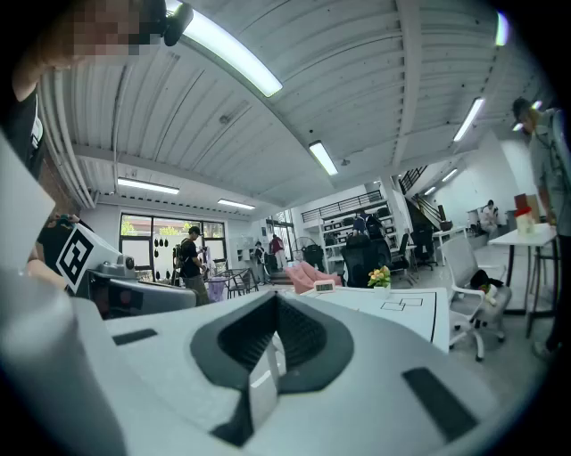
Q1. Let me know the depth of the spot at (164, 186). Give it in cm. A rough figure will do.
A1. 201 centimetres.

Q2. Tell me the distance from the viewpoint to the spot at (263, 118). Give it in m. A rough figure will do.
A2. 1.55 metres.

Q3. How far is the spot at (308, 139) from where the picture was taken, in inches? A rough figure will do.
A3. 82 inches.

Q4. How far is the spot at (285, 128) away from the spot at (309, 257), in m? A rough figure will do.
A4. 2.89 metres.

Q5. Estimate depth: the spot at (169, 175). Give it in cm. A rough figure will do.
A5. 215 centimetres.

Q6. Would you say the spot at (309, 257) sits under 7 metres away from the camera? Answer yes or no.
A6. Yes.

